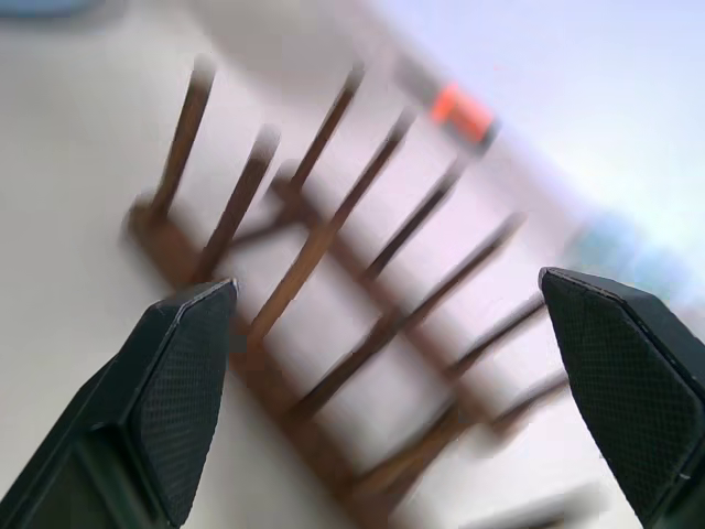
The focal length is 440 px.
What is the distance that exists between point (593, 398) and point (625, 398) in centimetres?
1.2

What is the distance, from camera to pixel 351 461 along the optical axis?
0.17 metres

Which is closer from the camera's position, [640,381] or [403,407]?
[640,381]

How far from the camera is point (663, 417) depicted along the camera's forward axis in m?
0.06

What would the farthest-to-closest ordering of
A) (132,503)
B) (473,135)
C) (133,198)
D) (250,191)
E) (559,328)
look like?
(473,135) > (133,198) > (250,191) > (559,328) > (132,503)

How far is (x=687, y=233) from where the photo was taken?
50.2 centimetres

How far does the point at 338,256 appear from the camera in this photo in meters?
0.26

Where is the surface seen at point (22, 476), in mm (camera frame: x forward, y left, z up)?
(53, 40, -26)

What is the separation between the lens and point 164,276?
187 mm

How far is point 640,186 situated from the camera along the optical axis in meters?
0.52

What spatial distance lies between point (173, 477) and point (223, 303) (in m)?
0.04

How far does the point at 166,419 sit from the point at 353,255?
0.19 m

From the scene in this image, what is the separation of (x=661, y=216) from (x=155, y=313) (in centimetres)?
60.3

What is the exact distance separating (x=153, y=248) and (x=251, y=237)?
0.06 meters

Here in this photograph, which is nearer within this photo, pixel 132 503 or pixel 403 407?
pixel 132 503

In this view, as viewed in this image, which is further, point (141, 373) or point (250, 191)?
point (250, 191)

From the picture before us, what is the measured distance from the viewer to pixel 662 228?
0.52m

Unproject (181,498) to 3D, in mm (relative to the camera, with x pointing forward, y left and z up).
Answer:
(70, 27, -38)

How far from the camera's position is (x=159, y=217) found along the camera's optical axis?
0.653 feet

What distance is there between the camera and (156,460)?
0.06 m

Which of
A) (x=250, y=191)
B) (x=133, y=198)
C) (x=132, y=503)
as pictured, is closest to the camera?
(x=132, y=503)

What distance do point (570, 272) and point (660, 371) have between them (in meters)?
0.04

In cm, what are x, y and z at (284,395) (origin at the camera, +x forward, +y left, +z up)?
(17.8, 2.5, -5.3)
